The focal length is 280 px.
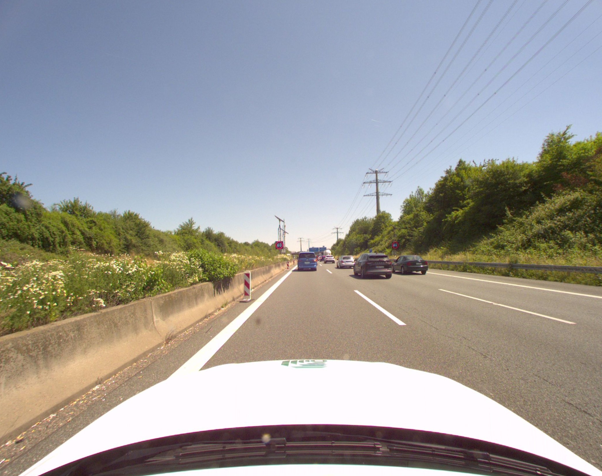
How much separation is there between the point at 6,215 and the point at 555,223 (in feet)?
151

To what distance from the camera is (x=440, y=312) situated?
23.2 feet

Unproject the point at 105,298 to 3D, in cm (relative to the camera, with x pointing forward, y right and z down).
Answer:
(428, -301, 92)

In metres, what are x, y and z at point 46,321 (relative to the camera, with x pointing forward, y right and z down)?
(3.36, -3.08, 1.00)

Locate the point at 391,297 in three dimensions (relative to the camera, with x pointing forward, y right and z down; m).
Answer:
(9.62, 3.12, 2.05)

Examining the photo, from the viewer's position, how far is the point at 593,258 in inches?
568

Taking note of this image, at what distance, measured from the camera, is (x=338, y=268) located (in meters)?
31.4

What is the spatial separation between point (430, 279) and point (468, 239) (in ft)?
68.6

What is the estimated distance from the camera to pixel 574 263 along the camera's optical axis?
13590 millimetres

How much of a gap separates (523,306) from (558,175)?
2742cm

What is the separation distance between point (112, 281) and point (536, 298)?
37.9 ft

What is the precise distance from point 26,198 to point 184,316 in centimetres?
3344

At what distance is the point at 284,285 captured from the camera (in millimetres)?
13987

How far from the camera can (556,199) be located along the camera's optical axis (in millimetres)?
21509

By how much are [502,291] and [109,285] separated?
41.1 feet

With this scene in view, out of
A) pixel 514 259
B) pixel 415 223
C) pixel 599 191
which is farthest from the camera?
pixel 415 223

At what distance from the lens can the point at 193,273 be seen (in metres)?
7.42

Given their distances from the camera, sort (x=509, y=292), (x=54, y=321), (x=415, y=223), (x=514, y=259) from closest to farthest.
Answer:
(x=54, y=321)
(x=509, y=292)
(x=514, y=259)
(x=415, y=223)

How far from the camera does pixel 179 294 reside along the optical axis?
19.5ft

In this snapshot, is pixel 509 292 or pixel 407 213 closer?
pixel 509 292

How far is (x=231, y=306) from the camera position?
27.7ft

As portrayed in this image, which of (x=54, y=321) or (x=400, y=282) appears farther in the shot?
(x=400, y=282)

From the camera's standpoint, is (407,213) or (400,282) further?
(407,213)
